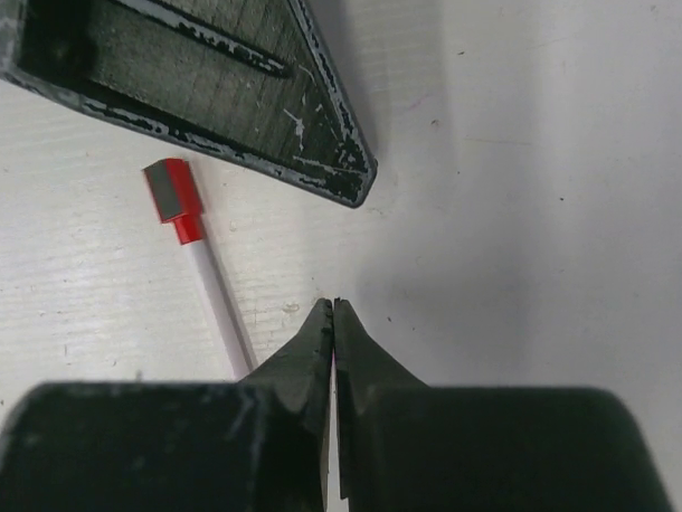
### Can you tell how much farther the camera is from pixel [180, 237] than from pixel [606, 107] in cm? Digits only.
2.4

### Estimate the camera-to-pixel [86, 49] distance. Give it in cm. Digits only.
9.1

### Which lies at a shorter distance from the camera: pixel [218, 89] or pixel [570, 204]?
pixel [218, 89]

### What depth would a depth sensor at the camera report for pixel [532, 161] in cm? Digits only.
15.9

